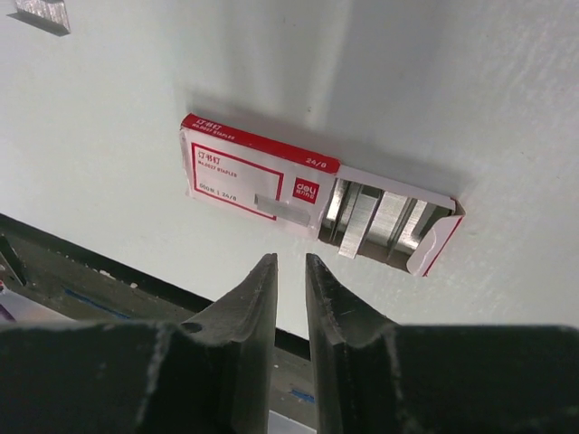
Tell me how far into the scene the surface at (557, 161) sits, measured from the camera.

4.5 inches.

How far away from the viewer does the surface at (470, 154) sit?

4.8 inches.

Which of the two, the surface at (116, 217) or the surface at (70, 391), is further from the camera?

The surface at (116, 217).

Would you say the surface at (414, 319) is behind the surface at (396, 229), depth-wise, from the camera's view?

Yes.

